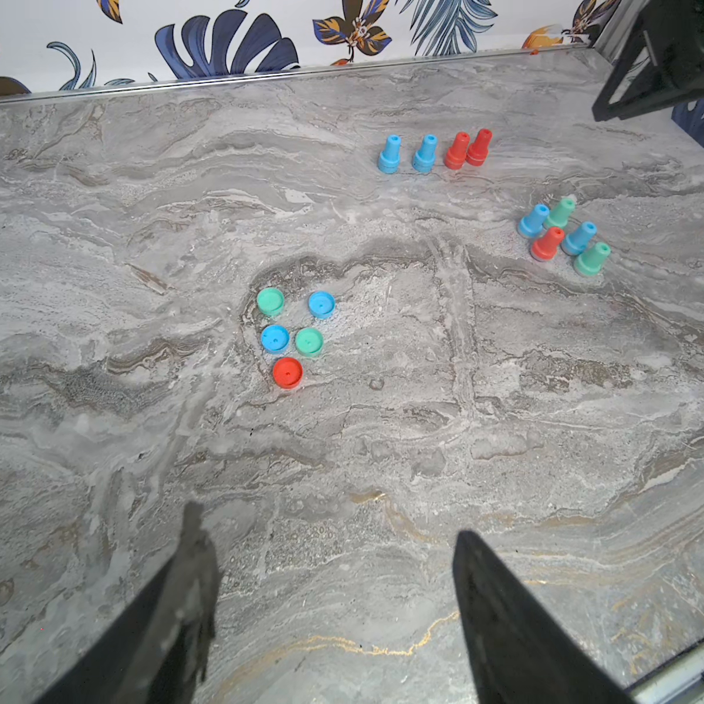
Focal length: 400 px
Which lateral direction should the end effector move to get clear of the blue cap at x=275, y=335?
right
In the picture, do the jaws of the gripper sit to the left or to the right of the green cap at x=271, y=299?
right
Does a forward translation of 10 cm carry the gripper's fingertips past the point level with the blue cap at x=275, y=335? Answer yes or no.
no
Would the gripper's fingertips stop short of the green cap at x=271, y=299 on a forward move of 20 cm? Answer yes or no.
yes
